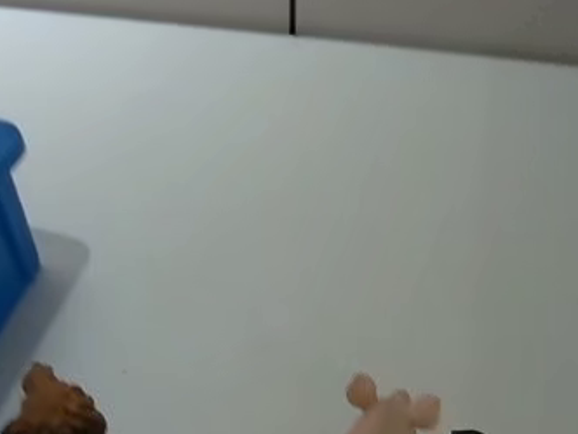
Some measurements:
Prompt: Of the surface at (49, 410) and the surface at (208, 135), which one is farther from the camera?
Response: surface at (208, 135)

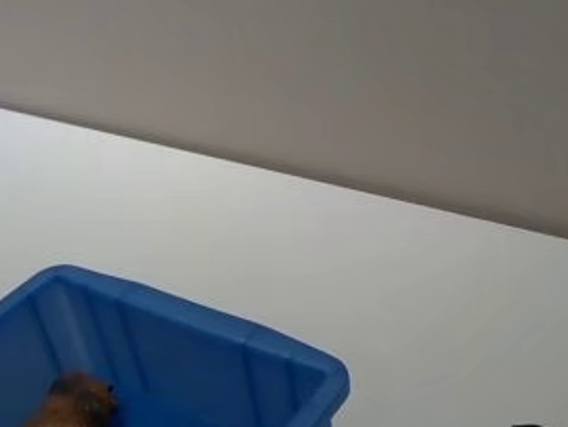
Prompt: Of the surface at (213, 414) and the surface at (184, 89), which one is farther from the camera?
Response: surface at (184, 89)

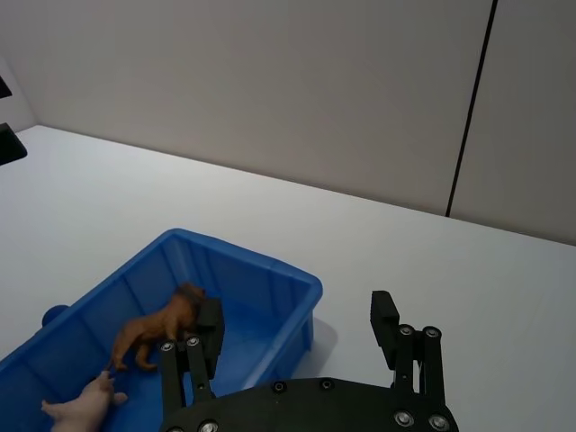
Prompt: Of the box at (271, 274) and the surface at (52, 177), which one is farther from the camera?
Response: surface at (52, 177)

